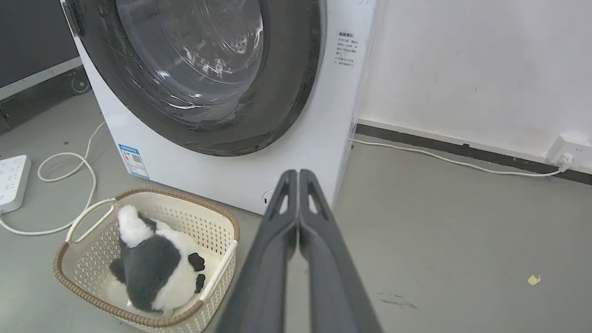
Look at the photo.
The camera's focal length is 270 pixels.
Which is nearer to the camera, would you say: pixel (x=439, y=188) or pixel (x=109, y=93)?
pixel (x=109, y=93)
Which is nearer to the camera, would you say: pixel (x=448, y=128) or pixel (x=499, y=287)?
pixel (x=499, y=287)
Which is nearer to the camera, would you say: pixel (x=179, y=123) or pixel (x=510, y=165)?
pixel (x=179, y=123)
